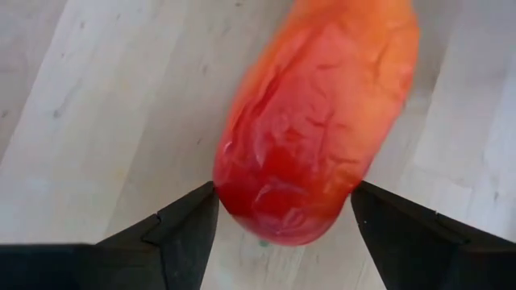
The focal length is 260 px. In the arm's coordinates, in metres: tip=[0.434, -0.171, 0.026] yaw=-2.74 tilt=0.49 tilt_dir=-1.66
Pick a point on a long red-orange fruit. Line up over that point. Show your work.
Long red-orange fruit: at (321, 95)
Going straight down, the gripper lands at: (283, 191)
Error right in the image: about 0.002 m
Error up in the image: about 0.033 m
Image right, in the arm's axes = (cos(yaw), sin(yaw)) = (cos(-2.74), sin(-2.74)) = (-0.920, -0.391)
Image up, in the arm's axes = (-sin(yaw), cos(yaw)) = (0.391, -0.920)
Move = error right * image right + error up * image up = 0.002 * (-0.920, -0.391) + 0.033 * (0.391, -0.920) = (0.011, -0.031) m
Goal = tip + move = (0.434, -0.171) + (0.011, -0.031) = (0.445, -0.202) m
Distance to move = sqrt(0.011^2 + (-0.031)^2) = 0.033 m
Lined up before the move (within 0.02 m)? 0.033 >= 0.02, so no
